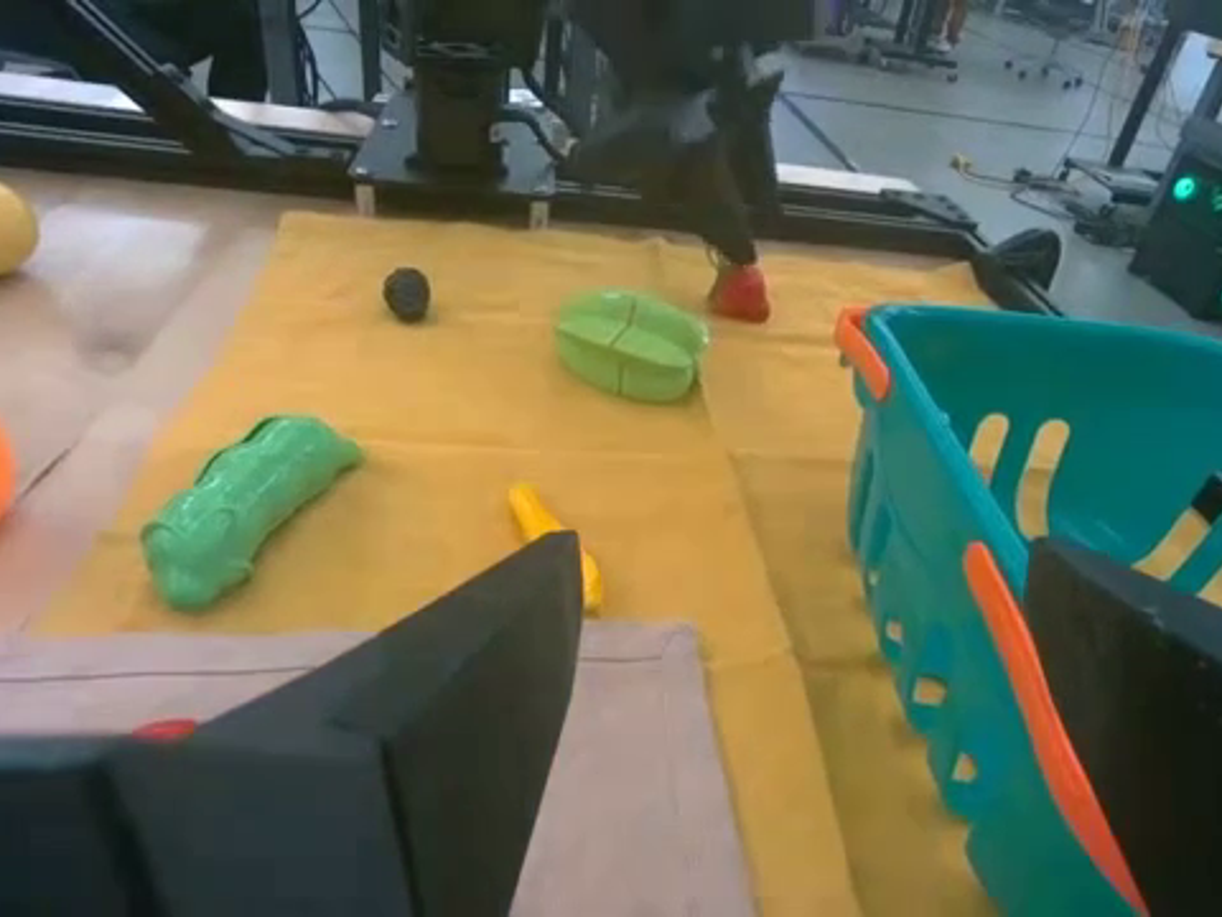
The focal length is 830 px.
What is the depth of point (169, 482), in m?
0.29
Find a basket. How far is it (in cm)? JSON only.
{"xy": [1116, 436], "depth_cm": 33.0}
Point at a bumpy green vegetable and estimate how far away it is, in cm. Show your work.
Location: (268, 472)
Opposite edges: (160, 590), (322, 421)
Apparent size = sqrt((322 - 160)**2 + (590 - 421)**2) = 234 px
Actual size ~ 7.9 cm
Distance = focal length * actual size / apparent size = 830 * 7.9 / 234 = 28.0 cm
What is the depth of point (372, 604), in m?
0.26
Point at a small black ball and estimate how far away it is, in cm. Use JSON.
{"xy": [403, 284], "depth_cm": 40.5}
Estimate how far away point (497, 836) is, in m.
0.08
